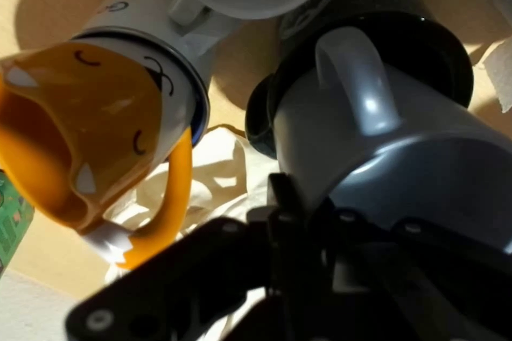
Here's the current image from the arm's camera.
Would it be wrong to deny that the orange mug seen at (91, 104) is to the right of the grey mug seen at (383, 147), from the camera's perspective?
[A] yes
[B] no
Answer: [B]
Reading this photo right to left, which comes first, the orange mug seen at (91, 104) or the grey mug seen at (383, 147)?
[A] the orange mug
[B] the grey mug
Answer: [B]
